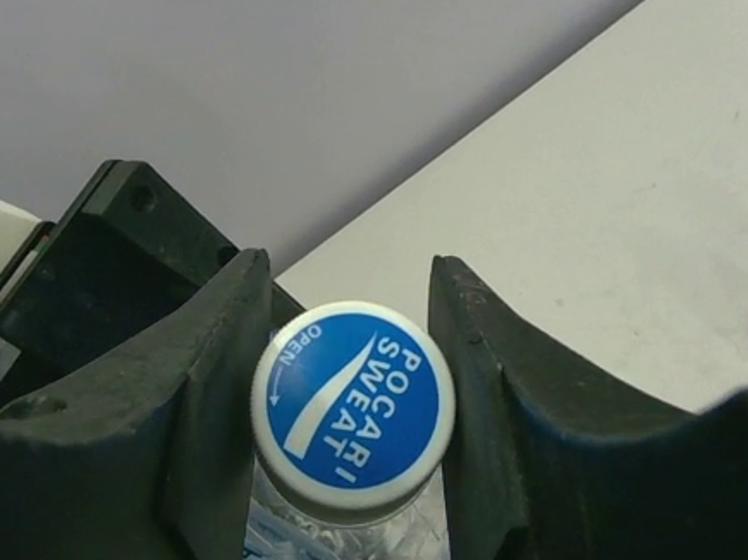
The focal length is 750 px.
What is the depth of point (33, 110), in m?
0.564
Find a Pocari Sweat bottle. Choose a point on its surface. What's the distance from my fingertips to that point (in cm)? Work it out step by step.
Where the fingertips would meet: pixel (347, 264), depth ~ 14.9 cm
Pocari Sweat bottle: pixel (349, 383), depth ~ 10.6 cm
Forward = object depth - fingertip depth = 10.6 - 14.9 = -4.3 cm
Right of the fingertips ~ 0.1 cm
Down from the fingertips ~ 1.2 cm
Distance = sqrt(forward**2 + right**2 + down**2) = sqrt((-4.3)**2 + 0.1**2 + 1.2**2) = 4.5 cm
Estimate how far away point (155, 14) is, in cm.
57.6
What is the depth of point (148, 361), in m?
0.089
